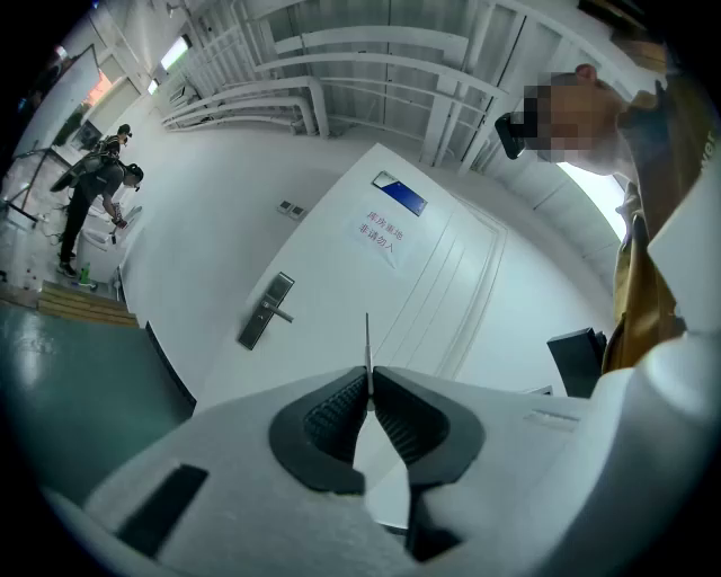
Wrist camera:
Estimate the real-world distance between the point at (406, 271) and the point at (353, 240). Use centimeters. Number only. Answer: 27.4
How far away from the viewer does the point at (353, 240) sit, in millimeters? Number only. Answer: 721
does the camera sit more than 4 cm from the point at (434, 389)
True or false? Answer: True
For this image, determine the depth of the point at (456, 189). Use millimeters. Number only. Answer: 988
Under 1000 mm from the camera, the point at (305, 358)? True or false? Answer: True
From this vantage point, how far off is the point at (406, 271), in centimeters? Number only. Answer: 75.9
